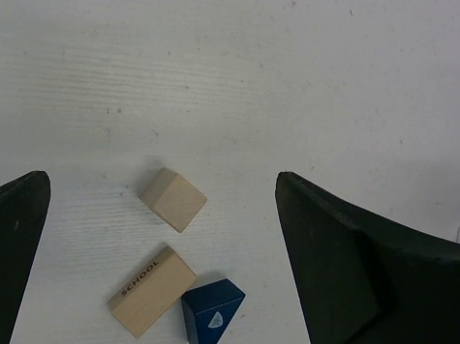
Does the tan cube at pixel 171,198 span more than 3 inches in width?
no

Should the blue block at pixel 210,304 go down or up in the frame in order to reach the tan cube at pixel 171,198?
up

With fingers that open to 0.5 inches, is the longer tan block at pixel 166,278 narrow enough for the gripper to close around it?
no

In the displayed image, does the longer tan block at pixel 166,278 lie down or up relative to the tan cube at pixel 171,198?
down

